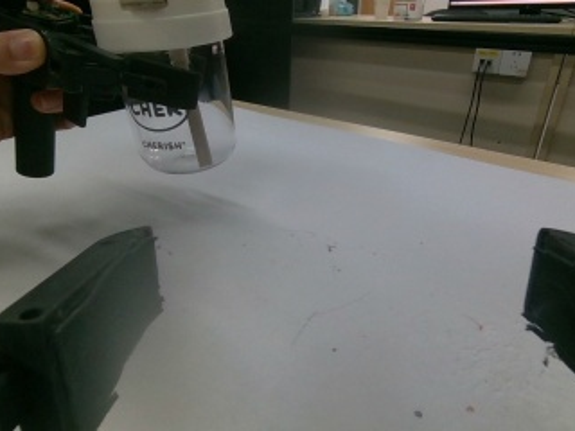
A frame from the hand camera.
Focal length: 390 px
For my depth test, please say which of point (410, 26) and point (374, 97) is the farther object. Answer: point (374, 97)
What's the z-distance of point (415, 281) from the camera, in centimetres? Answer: about 22.9cm
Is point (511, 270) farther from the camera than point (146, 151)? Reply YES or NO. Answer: NO
